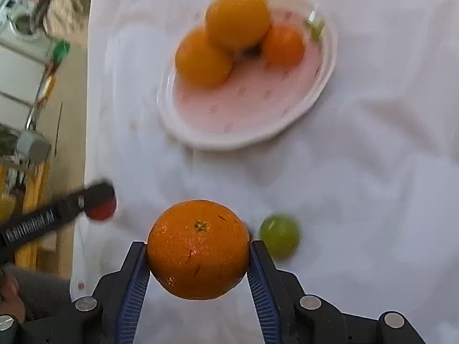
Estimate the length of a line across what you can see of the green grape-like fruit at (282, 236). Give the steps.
True size ~ 3.2 cm
Edge pixels: (269, 216), (294, 253)
Size in pixels = sqrt((294 - 269)**2 + (253 - 216)**2) = 45 px
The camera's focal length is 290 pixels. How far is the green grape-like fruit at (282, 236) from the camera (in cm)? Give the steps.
Distance from the camera = focal length * true size / size in pixels = 290 * 3.2 / 45 = 20.6 cm
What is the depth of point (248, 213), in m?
0.23
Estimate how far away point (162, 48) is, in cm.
37.0
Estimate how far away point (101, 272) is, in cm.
28.7
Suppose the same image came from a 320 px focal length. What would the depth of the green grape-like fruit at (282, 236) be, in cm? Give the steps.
Distance from the camera = focal length * true size / size in pixels = 320 * 3.2 / 45 = 22.8 cm
